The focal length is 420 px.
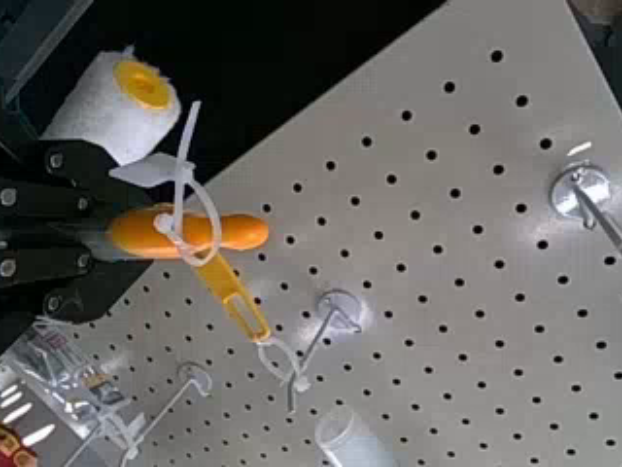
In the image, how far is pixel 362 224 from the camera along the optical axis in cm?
29.1

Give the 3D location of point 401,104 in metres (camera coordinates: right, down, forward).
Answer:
(0.055, -0.078, 0.252)

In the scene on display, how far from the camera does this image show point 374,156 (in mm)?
269

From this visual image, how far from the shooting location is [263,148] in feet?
0.946

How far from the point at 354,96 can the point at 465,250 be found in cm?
12.4

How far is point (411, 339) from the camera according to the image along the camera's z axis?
0.317 metres

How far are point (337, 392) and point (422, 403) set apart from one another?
0.071m

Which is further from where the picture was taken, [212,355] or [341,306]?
[212,355]

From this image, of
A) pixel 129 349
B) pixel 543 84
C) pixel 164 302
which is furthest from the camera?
pixel 129 349

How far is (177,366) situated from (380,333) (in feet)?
0.659

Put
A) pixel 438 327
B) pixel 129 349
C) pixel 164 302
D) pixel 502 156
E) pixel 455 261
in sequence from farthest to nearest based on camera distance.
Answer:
pixel 129 349, pixel 164 302, pixel 438 327, pixel 455 261, pixel 502 156

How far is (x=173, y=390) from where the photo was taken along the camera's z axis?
1.366 ft

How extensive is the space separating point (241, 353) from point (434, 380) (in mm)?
163

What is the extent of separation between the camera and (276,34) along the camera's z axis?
0.910ft

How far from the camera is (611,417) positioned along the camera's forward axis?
29.9 centimetres

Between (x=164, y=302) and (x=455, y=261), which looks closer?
(x=455, y=261)

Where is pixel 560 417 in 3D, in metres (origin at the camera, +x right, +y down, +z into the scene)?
(0.189, 0.139, 0.311)

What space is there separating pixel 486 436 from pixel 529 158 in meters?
0.229

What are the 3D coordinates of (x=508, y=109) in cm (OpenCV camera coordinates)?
(11.4, -7.1, 23.8)

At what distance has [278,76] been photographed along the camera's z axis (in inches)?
11.24

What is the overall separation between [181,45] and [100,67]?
12.9 centimetres

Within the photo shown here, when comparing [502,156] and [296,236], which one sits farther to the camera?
[296,236]

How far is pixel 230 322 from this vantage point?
0.359 meters
